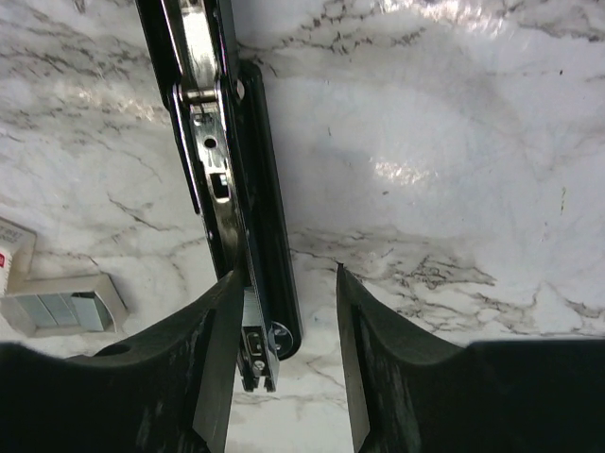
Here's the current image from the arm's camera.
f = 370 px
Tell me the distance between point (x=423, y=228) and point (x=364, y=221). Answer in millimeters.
Roughly 27 mm
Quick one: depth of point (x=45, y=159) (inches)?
Roughly 6.2 in
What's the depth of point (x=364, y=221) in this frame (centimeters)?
Roughly 16.6 cm
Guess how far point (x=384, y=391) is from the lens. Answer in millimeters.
Roughly 63 mm
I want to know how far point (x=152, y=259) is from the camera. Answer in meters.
Roughly 0.183 m
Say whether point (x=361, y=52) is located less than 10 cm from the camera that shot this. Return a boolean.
False
